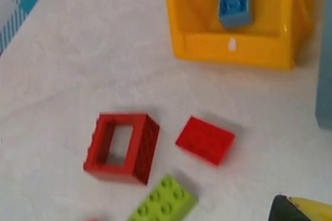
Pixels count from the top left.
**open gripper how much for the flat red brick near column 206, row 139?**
3.2 centimetres

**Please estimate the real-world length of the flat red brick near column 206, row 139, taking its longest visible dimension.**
4.6 centimetres

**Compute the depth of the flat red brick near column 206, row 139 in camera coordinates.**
35.8 centimetres

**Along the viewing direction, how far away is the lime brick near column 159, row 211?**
34.7 centimetres

